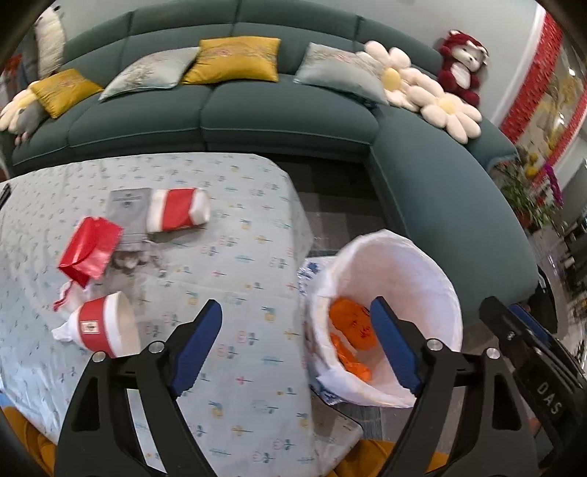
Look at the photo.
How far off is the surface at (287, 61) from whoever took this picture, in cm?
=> 94.1 centimetres
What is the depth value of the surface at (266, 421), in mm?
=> 186 millimetres
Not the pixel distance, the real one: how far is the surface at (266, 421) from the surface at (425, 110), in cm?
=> 138.5 centimetres
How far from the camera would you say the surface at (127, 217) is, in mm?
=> 249 millimetres
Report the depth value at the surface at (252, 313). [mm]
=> 259 millimetres
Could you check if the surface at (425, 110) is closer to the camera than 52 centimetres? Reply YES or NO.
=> NO
